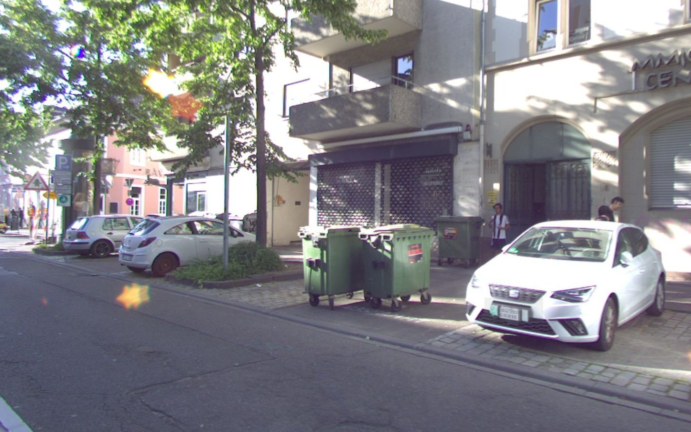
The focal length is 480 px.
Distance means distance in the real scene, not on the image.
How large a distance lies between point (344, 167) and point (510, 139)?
236 inches

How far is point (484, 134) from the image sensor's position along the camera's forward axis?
13039 mm

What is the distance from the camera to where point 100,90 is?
17.4 meters

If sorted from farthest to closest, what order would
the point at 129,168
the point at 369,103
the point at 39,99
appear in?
the point at 129,168 > the point at 39,99 > the point at 369,103

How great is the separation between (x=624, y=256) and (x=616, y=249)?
0.12 metres

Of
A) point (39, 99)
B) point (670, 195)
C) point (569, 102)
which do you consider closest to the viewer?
point (670, 195)

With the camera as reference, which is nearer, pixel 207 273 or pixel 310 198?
pixel 207 273

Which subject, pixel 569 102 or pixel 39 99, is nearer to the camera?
pixel 569 102

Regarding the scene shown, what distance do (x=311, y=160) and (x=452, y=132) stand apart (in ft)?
19.4

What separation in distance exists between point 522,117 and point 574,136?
1400mm

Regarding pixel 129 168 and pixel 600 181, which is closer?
pixel 600 181

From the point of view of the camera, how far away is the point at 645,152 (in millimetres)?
10395

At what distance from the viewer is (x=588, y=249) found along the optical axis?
7.33 meters

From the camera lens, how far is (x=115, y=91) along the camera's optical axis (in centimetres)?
1782

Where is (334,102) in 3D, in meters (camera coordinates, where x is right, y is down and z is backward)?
(-0.31, -3.48, -15.20)

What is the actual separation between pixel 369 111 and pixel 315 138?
295 centimetres

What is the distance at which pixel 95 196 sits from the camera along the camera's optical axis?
19474 millimetres

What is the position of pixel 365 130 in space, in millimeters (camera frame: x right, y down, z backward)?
(635, -2563, -14841)

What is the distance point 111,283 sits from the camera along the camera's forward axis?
480 inches

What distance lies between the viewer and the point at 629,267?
584cm

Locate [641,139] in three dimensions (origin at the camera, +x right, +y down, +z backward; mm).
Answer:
(6722, -1688, -10450)

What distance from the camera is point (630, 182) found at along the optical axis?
34.8 ft

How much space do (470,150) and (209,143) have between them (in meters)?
7.26
